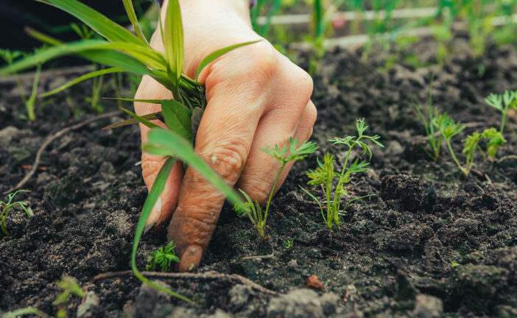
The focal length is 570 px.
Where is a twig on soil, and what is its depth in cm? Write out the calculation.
Pixel: (194, 277)
Endpoints: (95, 276), (278, 294)
Size in the image = √((278 − 95)² + (294 − 276)²) = 184 px
Actual size ≈ 7.2 cm
Distance = focal length × actual size / size in the image = 570 × 7.2 / 184 = 22.3 cm
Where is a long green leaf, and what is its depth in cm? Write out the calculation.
Pixel: (143, 221)
Endpoints: (150, 285), (169, 157)
Size in the image = √((169 − 150)² + (285 − 157)²) = 129 px
Actual size ≈ 4.8 cm
Distance = focal length × actual size / size in the image = 570 × 4.8 / 129 = 21.2 cm
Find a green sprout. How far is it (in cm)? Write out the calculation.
Pixel: (342, 177)
Endpoints: (322, 216), (363, 118)
Size in the image = √((363 − 322)² + (216 − 118)²) = 106 px
Actual size ≈ 4.5 cm
Distance = focal length × actual size / size in the image = 570 × 4.5 / 106 = 24.2 cm
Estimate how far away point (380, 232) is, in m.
0.26
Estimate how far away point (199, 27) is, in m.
0.26
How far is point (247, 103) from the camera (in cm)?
23.9
